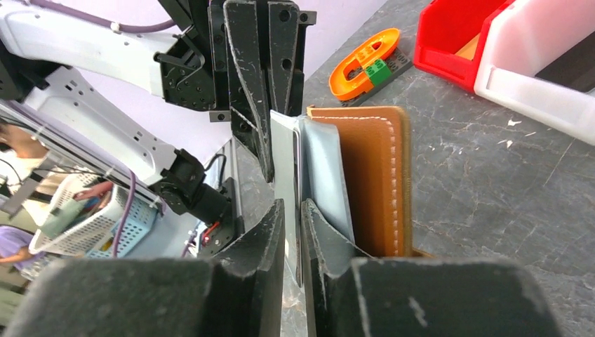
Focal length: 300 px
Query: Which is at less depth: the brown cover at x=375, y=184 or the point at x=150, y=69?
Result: the brown cover at x=375, y=184
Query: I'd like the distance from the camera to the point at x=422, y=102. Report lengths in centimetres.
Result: approx. 39.2cm
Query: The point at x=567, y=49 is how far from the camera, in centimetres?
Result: approx. 28.7cm
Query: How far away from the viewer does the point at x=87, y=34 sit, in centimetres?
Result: approx. 32.1cm
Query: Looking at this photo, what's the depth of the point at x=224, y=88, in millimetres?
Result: approx. 252mm
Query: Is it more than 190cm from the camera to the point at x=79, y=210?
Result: no
